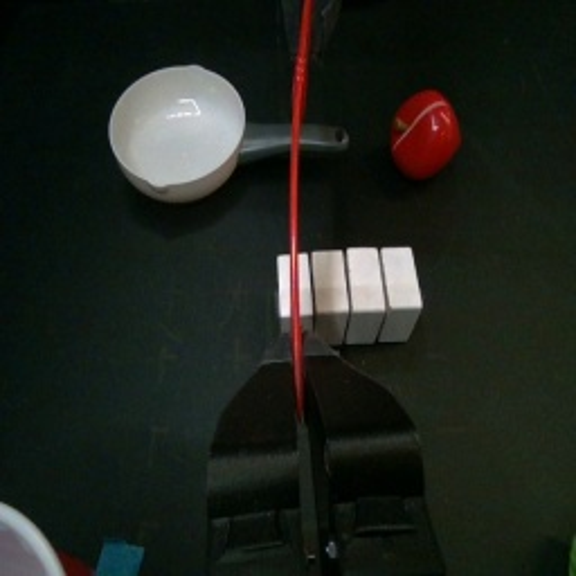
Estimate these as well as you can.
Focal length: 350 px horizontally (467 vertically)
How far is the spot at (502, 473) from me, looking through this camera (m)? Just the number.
0.210
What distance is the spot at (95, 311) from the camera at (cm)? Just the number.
26.3
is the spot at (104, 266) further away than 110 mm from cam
yes
